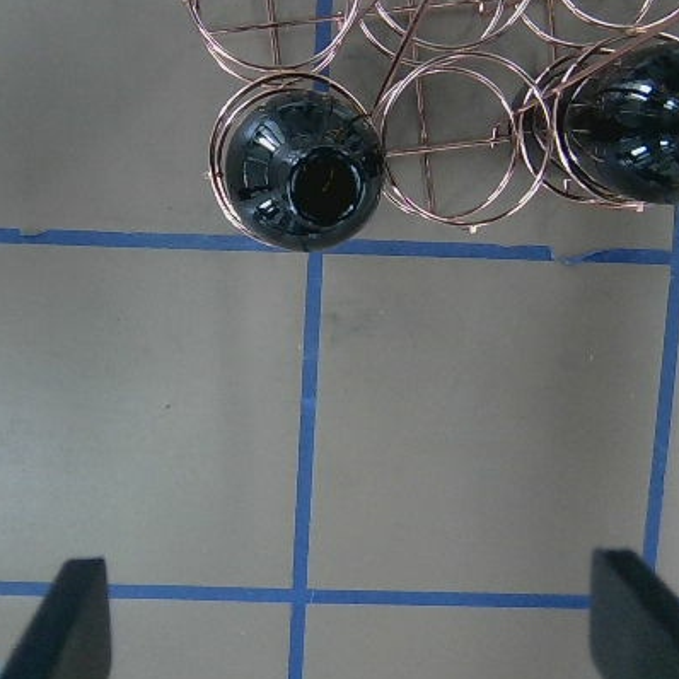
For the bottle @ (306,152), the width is 68 mm.
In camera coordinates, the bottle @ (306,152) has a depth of 249 mm.
